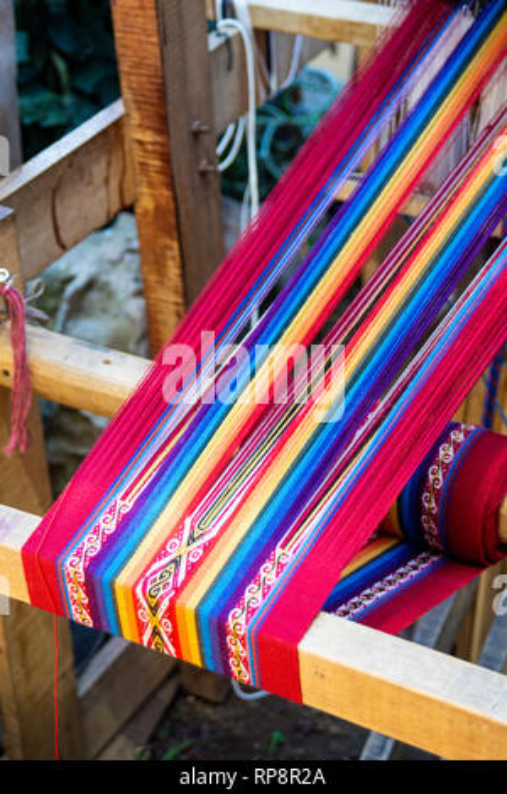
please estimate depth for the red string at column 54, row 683 1.48 meters
